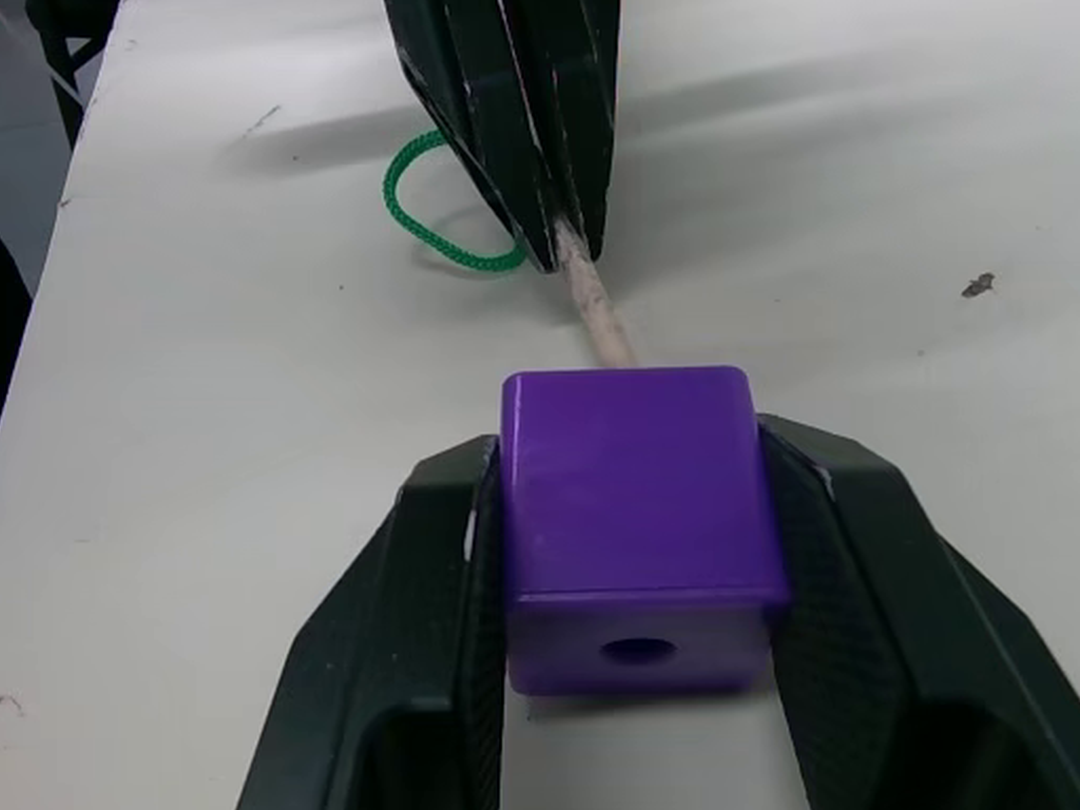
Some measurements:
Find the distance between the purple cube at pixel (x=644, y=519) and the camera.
around 8.3 centimetres
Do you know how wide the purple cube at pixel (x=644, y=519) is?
around 2.7 centimetres
